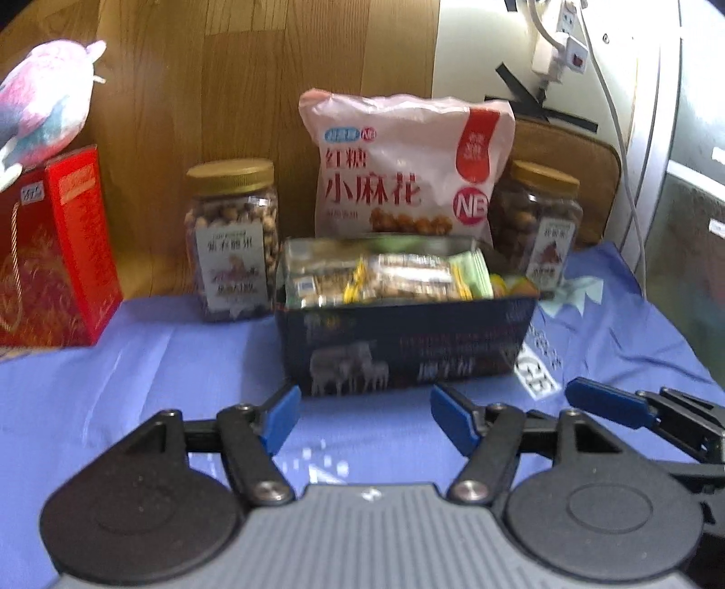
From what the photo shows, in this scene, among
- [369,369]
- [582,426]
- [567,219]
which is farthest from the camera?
[567,219]

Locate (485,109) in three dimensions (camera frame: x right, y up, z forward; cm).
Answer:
(12.8, 22.6, 31.4)

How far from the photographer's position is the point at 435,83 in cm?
33.6

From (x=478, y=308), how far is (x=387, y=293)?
6.7 cm

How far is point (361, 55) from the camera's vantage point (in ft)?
0.97

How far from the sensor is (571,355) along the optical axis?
30.8 centimetres

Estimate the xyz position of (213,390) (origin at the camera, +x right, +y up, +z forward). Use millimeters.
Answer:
(-126, -63, 243)

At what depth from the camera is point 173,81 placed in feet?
0.84

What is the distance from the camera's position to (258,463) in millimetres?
68

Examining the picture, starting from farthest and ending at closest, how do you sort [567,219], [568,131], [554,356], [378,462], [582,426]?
[568,131] > [567,219] > [554,356] > [378,462] > [582,426]

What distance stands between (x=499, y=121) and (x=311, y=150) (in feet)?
0.72

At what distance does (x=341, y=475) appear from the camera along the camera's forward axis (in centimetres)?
19.5

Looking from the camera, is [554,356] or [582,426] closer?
[582,426]

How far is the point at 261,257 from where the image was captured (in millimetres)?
308

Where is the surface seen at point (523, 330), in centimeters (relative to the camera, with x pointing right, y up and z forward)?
(12.6, -1.6, 26.0)

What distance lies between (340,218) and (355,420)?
0.21 meters

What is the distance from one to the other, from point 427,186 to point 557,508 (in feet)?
1.06

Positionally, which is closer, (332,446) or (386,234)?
(332,446)

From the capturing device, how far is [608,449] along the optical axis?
0.07 meters

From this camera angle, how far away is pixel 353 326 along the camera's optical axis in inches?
8.82

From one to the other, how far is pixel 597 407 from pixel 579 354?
178 mm

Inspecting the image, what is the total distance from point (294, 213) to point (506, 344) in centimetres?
27.5

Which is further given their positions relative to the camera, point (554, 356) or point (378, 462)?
point (554, 356)
